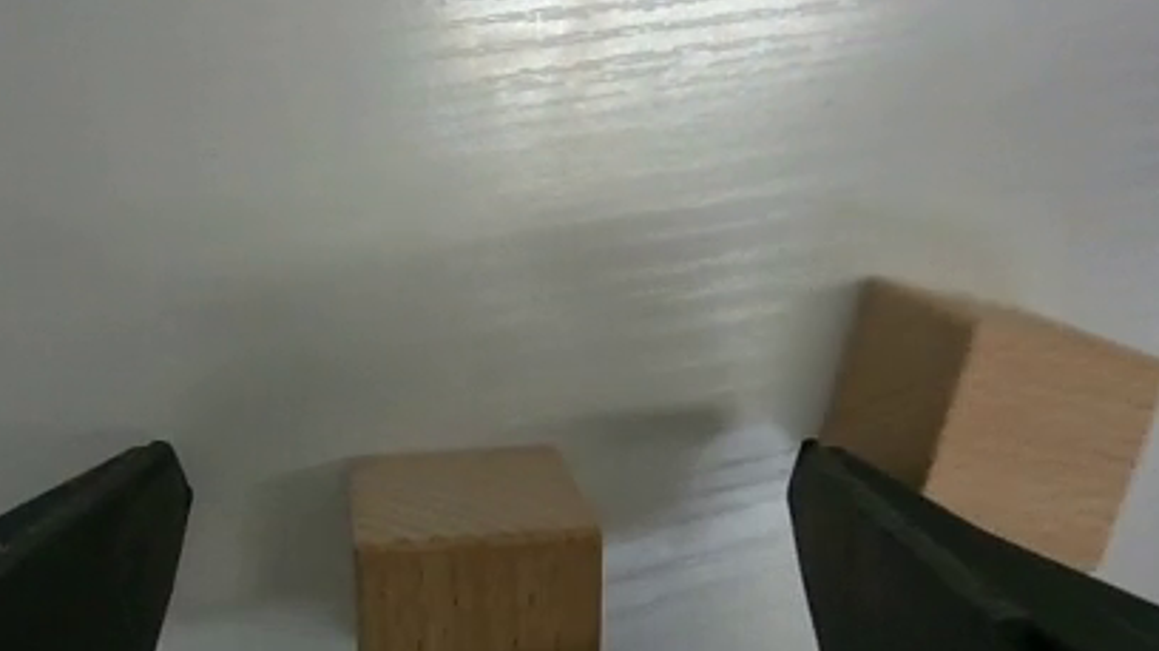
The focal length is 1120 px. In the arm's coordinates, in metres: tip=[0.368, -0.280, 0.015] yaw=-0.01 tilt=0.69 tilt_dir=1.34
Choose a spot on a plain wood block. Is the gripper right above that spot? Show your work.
Plain wood block: pixel (475, 544)
Where the gripper would land: (477, 472)
Gap right in the picture ≈ -0.003 m
Gap up in the picture ≈ -0.002 m
Picture right, in the arm's axes = (cos(yaw), sin(yaw)) = (cos(-0.01), sin(-0.01)) = (1.000, -0.010)
Picture up, in the arm's axes = (-sin(yaw), cos(yaw)) = (0.010, 1.000)
Move = gap right * picture right + gap up * picture up = -0.003 * (1.000, -0.010) + (-0.002) * (0.010, 1.000) = (-0.003, -0.002) m
New position = tip + move = (0.368, -0.280) + (-0.003, -0.002) = (0.365, -0.282) m
Length of the move = sqrt((-0.003)^2 + (-0.002)^2) = 0.004 m
Lined up (within 0.02 m)? 0.004 < 0.02, so yes
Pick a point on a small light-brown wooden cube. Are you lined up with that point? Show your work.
Small light-brown wooden cube: pixel (1012, 416)
Where the gripper would land: (477, 472)
Gap right in the picture ≈ 0.065 m
Gap up in the picture ≈ 0.010 m
Picture right, in the arm's axes = (cos(yaw), sin(yaw)) = (cos(-0.01), sin(-0.01)) = (1.000, -0.010)
Picture up, in the arm's axes = (-sin(yaw), cos(yaw)) = (0.010, 1.000)
Move = gap right * picture right + gap up * picture up = 0.065 * (1.000, -0.010) + 0.010 * (0.010, 1.000) = (0.065, 0.009) m
New position = tip + move = (0.368, -0.280) + (0.065, 0.009) = (0.433, -0.271) m
Length of the move = sqrt(0.065^2 + 0.009^2) = 0.066 m
Lined up (within 0.02 m)? 0.066 >= 0.02, so no
